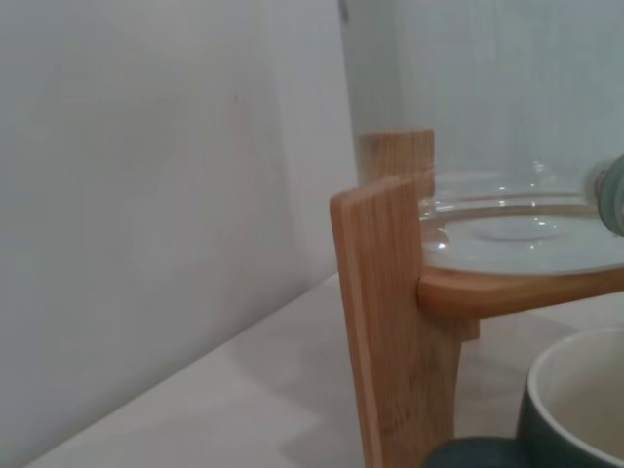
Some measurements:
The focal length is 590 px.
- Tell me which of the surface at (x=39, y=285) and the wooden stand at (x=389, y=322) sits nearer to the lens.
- Should be the wooden stand at (x=389, y=322).
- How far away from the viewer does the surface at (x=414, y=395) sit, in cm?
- That's 24.4 centimeters.
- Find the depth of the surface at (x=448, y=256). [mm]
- Around 242 millimeters.
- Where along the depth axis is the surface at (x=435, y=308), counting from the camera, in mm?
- Depth: 229 millimeters.
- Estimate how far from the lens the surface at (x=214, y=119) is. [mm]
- About 391 millimeters from the camera.
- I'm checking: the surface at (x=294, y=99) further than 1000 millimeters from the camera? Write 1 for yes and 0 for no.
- 0
